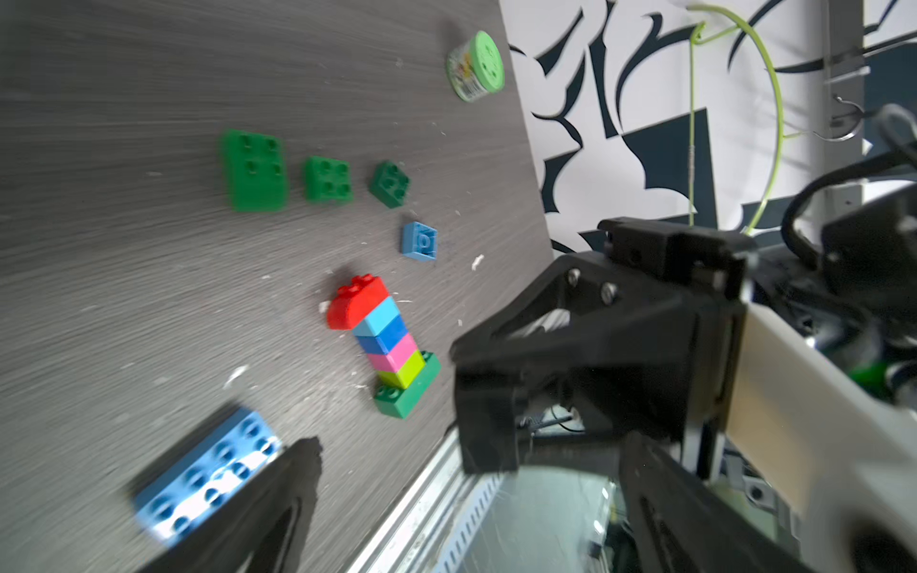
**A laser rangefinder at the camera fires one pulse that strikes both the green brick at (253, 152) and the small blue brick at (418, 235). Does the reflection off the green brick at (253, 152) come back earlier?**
yes

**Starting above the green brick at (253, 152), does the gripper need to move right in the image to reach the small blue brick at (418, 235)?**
yes

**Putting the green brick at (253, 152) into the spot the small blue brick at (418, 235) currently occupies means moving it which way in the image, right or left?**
right

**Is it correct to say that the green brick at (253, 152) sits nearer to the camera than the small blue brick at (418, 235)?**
yes

